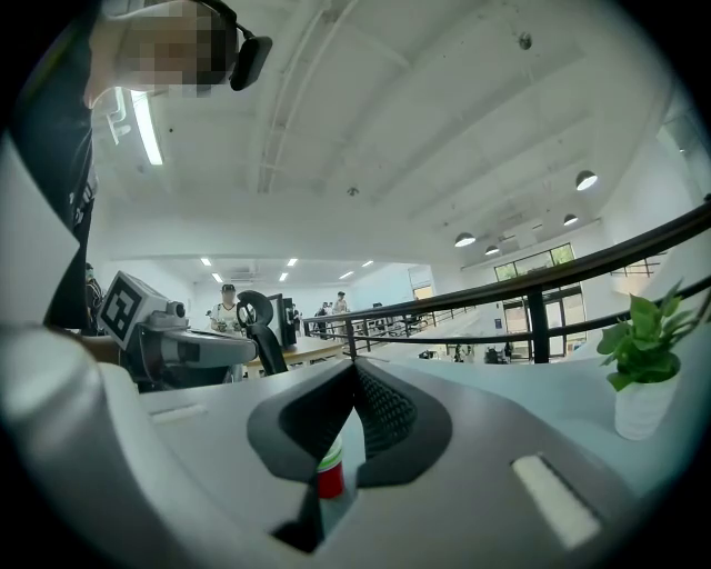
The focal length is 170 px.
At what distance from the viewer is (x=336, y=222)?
3.57m

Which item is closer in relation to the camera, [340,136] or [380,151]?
[340,136]

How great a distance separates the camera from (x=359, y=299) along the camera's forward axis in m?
5.72

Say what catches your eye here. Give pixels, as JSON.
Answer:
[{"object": "plant", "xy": [646, 357]}, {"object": "cup", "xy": [330, 472]}]

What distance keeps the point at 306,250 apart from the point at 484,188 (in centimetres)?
461.7

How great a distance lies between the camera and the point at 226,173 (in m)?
2.17

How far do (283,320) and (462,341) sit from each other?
1.24 meters

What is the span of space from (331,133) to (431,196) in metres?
3.00

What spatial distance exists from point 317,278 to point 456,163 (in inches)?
196.94

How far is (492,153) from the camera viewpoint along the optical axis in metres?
2.43

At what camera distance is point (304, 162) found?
255.6 centimetres

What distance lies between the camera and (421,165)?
285.4 cm

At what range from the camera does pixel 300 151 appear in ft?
7.57

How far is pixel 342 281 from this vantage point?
5.82m

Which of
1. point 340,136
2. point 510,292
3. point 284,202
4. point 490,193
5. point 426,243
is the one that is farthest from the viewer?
point 426,243

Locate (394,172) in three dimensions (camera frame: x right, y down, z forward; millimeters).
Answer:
(821, -2256, 3157)

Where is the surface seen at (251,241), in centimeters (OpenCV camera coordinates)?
(-180.6, -66.0, 261.2)

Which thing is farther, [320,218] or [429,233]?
[429,233]
